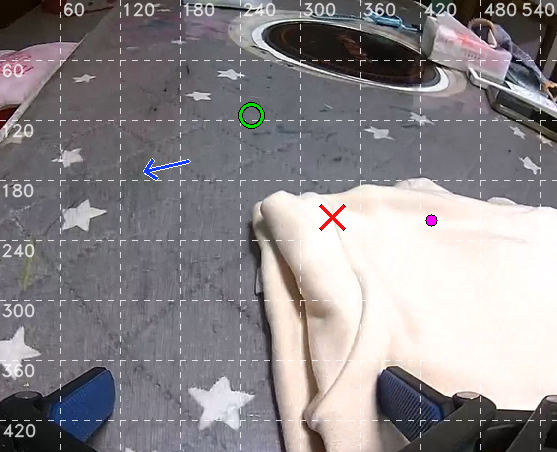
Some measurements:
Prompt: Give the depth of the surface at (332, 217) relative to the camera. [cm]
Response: 20.0 cm.

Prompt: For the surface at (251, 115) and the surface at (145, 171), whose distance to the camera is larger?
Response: I'd go with the surface at (251, 115).

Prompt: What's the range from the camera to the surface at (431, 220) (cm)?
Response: The depth is 21.3 cm.

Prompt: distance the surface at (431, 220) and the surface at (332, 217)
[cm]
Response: Somewhere around 5.8 cm.

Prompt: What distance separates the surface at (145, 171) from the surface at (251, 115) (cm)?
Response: That's roughly 10.5 cm.

